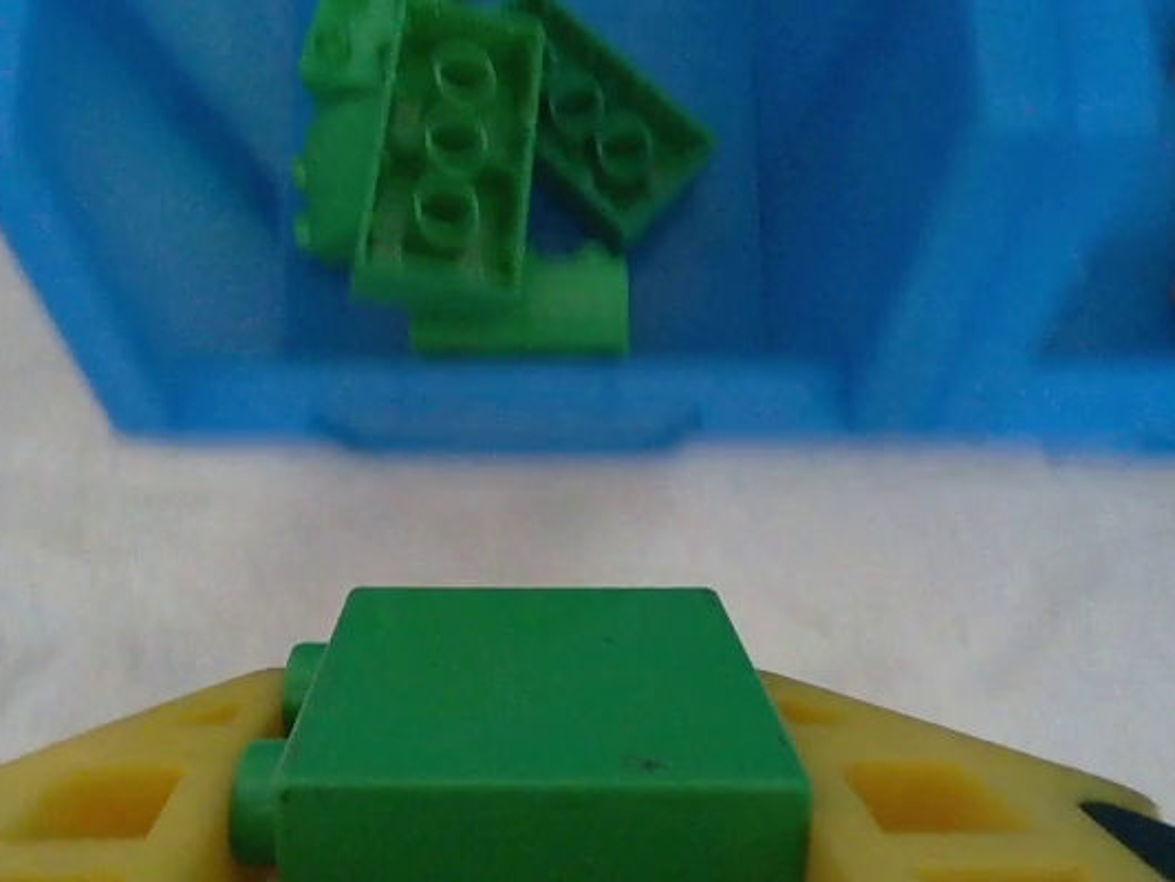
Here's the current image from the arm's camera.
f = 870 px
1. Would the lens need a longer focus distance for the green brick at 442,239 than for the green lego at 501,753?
yes
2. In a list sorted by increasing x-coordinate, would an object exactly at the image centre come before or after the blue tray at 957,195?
before
